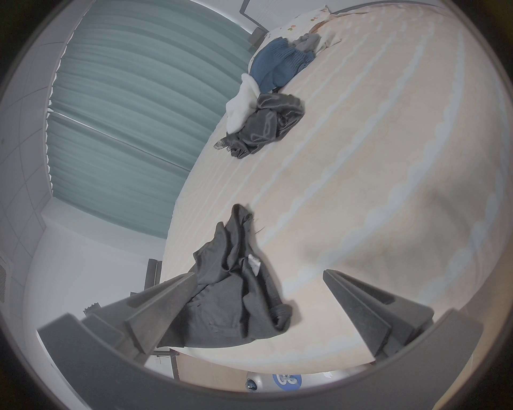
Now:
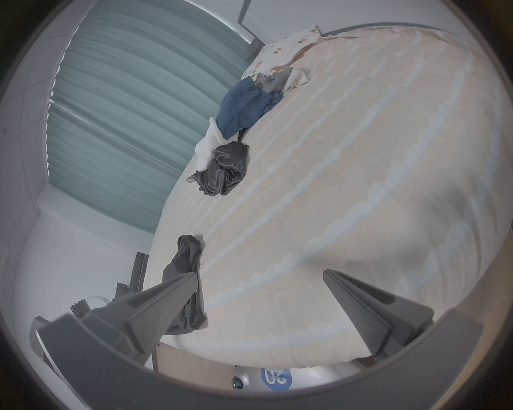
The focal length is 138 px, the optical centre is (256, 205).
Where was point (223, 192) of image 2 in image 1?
[276, 137]
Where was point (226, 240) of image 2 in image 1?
[307, 177]
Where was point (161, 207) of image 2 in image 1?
[171, 209]
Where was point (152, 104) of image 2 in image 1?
[156, 101]
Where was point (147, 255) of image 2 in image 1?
[160, 261]
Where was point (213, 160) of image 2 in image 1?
[250, 115]
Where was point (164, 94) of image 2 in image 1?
[167, 90]
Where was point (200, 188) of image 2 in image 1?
[233, 152]
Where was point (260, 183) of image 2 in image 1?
[337, 107]
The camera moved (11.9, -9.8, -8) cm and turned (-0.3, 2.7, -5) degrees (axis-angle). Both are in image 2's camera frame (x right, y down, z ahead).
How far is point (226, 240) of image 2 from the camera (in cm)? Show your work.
In image 1: (307, 177)
Lens distortion: small
Without the rotation = (307, 177) rotated by (0.3, -2.7, 5) degrees = (302, 181)
Parallax in x = 302 - 226 = 76 px
Pixels from centre = 302 - 256 = 46 px
Depth = (focal length * move right - pixels from centre * move ahead) / parallax = (138 * 11.9 - 46 * (-8)) / 76 = (1642.2 - (-368)) / 76 = 2010.2 / 76 = 26.4 cm
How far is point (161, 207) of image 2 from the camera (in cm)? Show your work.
In image 1: (171, 209)
Lens distortion: too large to triangulate
Estimated depth ~ 203.3 cm
